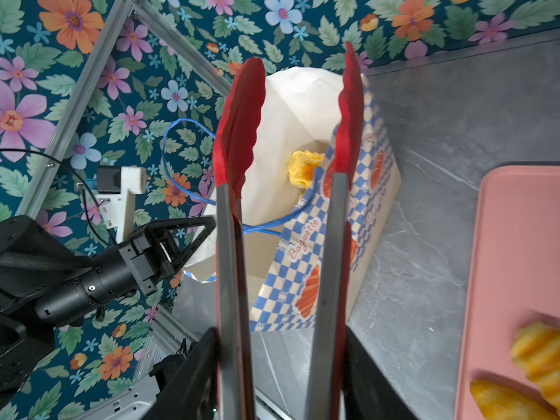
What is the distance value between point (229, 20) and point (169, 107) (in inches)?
11.77

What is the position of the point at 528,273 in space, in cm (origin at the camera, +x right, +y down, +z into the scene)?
(34.2, 8.3, 32.9)

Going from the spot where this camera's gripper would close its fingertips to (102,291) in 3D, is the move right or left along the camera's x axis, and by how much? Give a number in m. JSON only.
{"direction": "left", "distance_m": 0.202}

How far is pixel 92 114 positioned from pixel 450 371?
2.868ft

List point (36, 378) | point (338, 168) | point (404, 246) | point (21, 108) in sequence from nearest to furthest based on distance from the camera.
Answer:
point (338, 168)
point (404, 246)
point (21, 108)
point (36, 378)

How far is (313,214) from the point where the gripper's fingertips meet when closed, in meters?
0.174

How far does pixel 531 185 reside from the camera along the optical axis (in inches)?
13.72

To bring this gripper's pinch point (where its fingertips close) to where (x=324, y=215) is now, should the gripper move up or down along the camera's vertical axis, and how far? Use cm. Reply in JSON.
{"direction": "up", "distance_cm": 4.2}

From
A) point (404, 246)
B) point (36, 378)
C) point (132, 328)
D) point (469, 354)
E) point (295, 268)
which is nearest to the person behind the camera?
point (295, 268)

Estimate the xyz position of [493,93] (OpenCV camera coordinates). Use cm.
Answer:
(37.3, -19.1, 40.9)

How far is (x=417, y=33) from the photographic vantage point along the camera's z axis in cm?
47.2

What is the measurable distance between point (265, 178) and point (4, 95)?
0.569 m

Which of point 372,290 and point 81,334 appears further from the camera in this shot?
point 81,334

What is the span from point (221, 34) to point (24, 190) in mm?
586

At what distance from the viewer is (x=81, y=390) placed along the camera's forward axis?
2.119ft

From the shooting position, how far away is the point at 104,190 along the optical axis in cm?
27.0

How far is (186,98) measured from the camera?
75.9 cm

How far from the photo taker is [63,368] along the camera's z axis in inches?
23.88

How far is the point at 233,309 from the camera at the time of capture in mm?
93

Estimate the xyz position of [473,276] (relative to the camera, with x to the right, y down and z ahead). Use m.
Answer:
(0.289, 0.093, 0.359)

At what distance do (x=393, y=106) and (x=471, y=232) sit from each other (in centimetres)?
28.2

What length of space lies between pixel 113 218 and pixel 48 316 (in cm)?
11.5

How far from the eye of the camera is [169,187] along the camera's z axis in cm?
75.8

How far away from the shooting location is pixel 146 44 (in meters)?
0.642

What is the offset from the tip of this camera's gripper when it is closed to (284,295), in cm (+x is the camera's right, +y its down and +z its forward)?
(0.7, 3.6, 15.4)

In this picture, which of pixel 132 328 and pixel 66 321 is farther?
pixel 132 328

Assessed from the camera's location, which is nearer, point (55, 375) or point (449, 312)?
point (449, 312)
